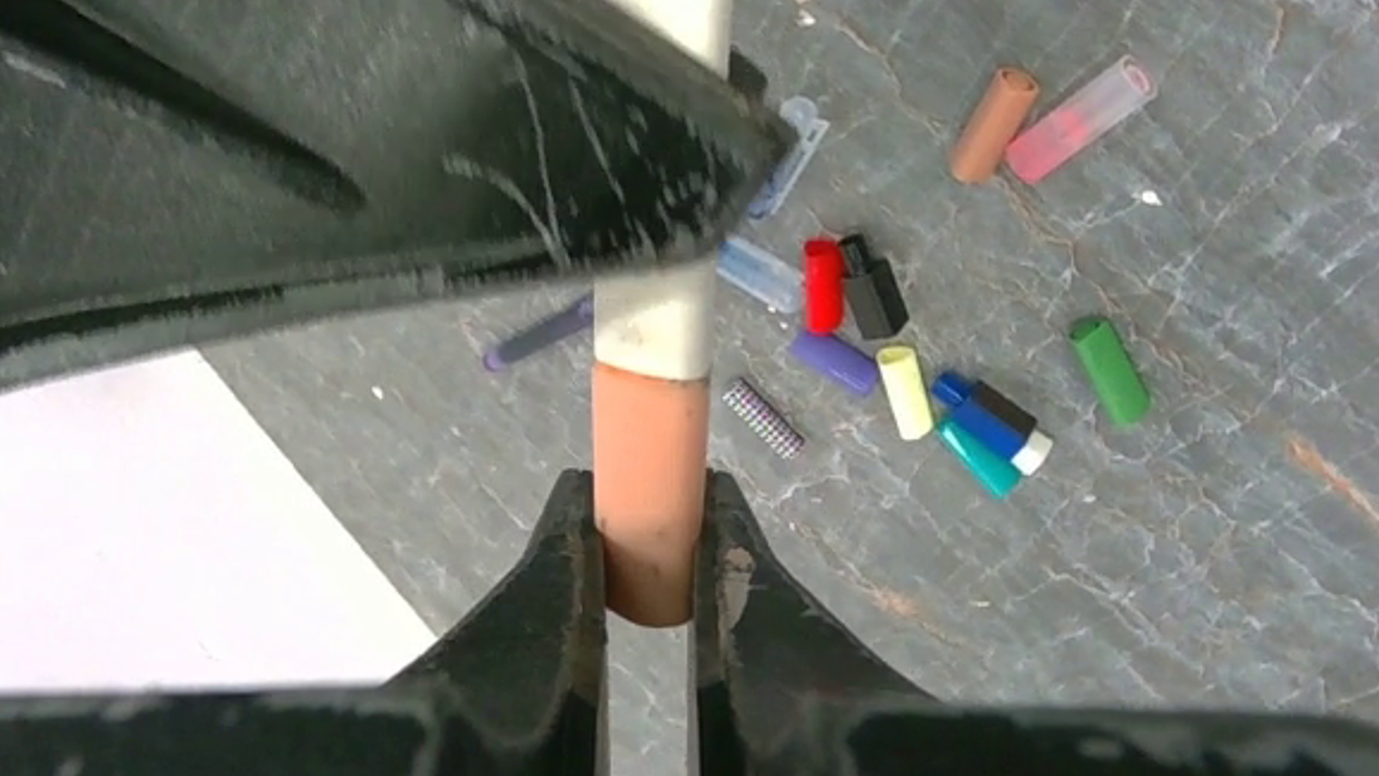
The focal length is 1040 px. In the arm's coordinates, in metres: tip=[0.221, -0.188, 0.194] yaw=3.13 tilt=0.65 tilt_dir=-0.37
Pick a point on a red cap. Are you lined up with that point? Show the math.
Red cap: pixel (819, 254)
Spot straight below the gripper: (1062, 72)
Error right in the picture ≈ -0.059 m
Error up in the picture ≈ -0.073 m
Picture right, in the arm's axes = (cos(yaw), sin(yaw)) = (cos(3.13), sin(3.13)) = (-1.000, 0.012)
Picture up, in the arm's axes = (-sin(yaw), cos(yaw)) = (-0.012, -1.000)
Move = error right × picture right + error up × picture up = -0.059 × (-1.000, 0.012) + (-0.073) × (-0.012, -1.000) = (0.060, 0.072) m
Target = tip + move = (0.221, -0.188) + (0.060, 0.072) = (0.281, -0.116) m
Distance to move = √(0.060² + 0.072²) = 0.094 m
Lined up (within 0.02 m)? 0.094 ≥ 0.02, so no
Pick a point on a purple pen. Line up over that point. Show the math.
Purple pen: pixel (566, 321)
Spot straight below the gripper: (1062, 72)
Error right in the picture ≈ -0.170 m
Error up in the picture ≈ -0.145 m
Picture right, in the arm's axes = (cos(yaw), sin(yaw)) = (cos(3.13), sin(3.13)) = (-1.000, 0.012)
Picture up, in the arm's axes = (-sin(yaw), cos(yaw)) = (-0.012, -1.000)
Move = error right × picture right + error up × picture up = -0.170 × (-1.000, 0.012) + (-0.145) × (-0.012, -1.000) = (0.172, 0.143) m
Target = tip + move = (0.221, -0.188) + (0.172, 0.143) = (0.393, -0.045) m
Distance to move = √(0.172² + 0.143²) = 0.224 m
Lined up before moving (within 0.02 m)? 0.224 ≥ 0.02, so no
